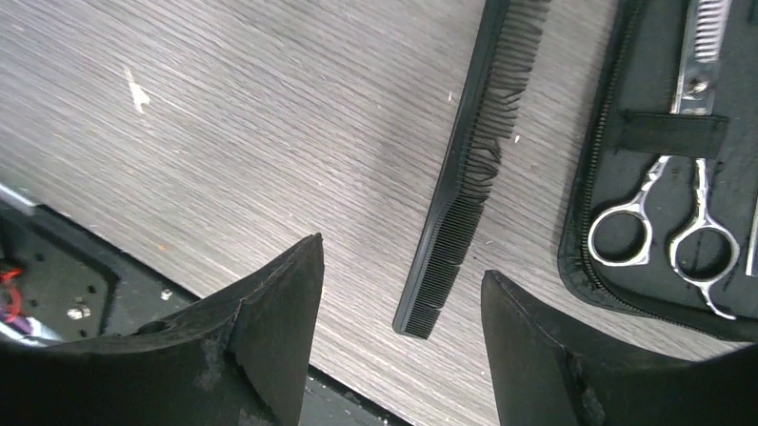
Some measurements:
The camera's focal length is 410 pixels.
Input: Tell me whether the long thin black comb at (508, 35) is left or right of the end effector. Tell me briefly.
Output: Right, no doubt.
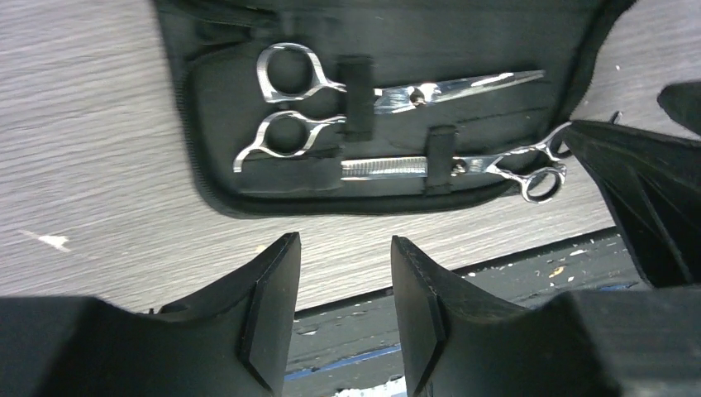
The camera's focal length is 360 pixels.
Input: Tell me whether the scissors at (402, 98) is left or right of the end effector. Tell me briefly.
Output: Right, no doubt.
